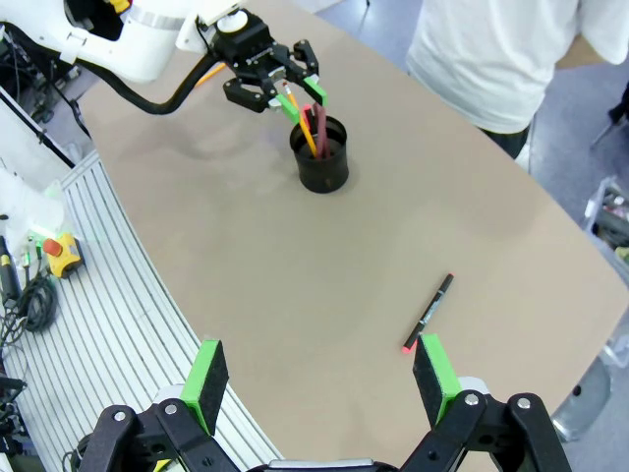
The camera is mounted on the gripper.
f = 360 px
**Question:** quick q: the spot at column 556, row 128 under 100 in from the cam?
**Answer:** Yes

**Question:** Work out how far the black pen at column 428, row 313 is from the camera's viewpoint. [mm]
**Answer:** 481 mm

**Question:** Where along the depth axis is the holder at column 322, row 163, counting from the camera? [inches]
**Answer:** 19.6 in

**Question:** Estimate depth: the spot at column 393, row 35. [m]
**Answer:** 2.003 m

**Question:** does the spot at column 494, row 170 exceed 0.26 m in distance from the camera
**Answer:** Yes

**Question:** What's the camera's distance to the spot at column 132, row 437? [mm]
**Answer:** 87 mm

